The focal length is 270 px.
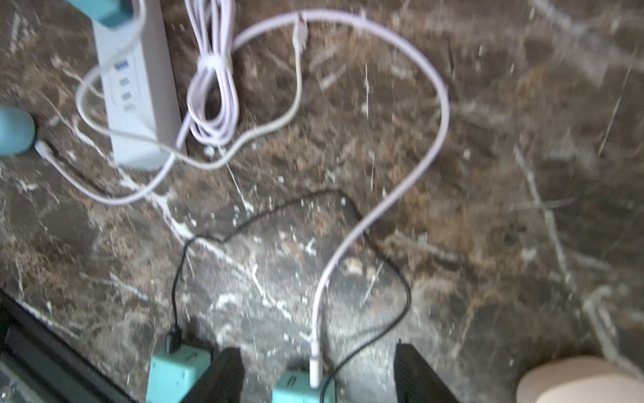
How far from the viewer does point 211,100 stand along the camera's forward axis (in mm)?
223

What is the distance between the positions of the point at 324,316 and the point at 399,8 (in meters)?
0.211

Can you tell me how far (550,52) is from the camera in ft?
0.550

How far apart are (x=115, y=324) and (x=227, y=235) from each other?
0.465 feet

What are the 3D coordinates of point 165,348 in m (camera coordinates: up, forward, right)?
(-0.107, 0.203, -0.122)

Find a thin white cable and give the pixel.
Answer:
[46, 152]

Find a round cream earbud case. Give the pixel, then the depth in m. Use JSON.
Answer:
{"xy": [593, 400], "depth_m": 0.136}

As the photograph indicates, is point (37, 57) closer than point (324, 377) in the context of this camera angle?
No

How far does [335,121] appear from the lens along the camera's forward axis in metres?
0.198

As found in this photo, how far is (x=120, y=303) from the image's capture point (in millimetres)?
240

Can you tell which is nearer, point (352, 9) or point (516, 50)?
point (516, 50)

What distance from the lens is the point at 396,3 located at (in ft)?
0.624

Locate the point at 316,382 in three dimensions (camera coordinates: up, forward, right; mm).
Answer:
(-114, 177, -4)

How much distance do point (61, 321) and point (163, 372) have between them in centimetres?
15.2

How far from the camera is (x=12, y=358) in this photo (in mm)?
268

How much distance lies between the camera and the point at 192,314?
0.221 meters

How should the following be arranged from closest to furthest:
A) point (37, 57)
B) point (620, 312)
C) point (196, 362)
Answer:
point (620, 312)
point (196, 362)
point (37, 57)

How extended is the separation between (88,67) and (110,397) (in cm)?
29.1

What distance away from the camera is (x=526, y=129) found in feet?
0.554
